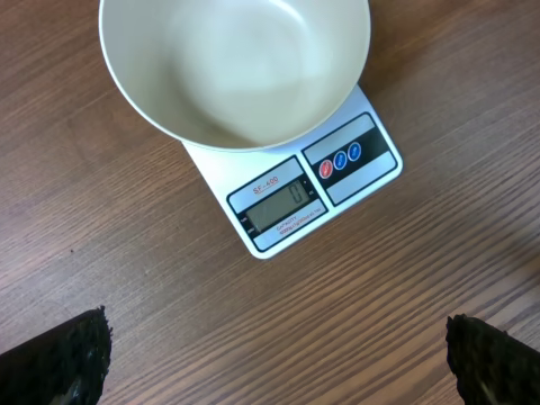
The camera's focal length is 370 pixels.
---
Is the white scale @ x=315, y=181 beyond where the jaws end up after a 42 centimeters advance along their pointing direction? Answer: no
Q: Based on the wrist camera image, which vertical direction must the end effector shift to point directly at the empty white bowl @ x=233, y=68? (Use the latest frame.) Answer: up
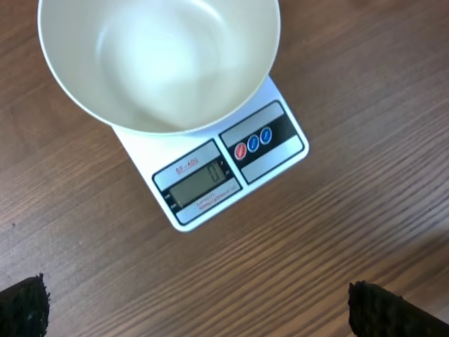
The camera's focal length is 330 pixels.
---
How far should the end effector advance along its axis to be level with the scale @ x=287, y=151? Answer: 22.4 centimeters
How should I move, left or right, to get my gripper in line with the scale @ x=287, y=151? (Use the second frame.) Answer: right
